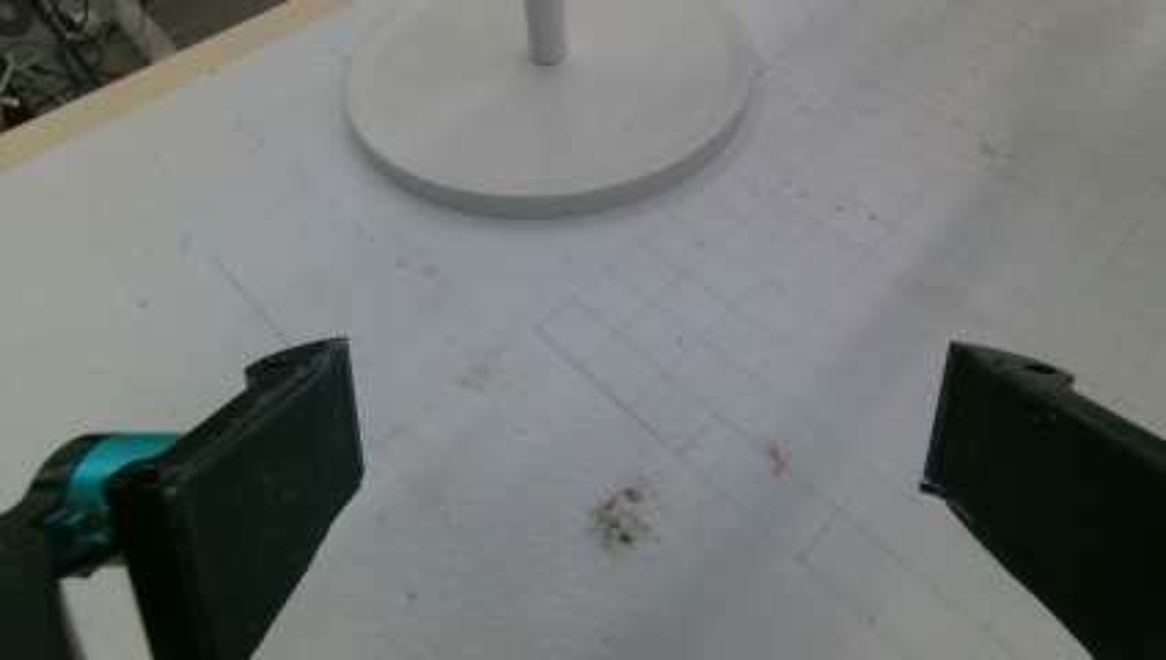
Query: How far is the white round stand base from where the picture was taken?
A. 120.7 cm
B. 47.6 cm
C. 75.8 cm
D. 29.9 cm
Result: D
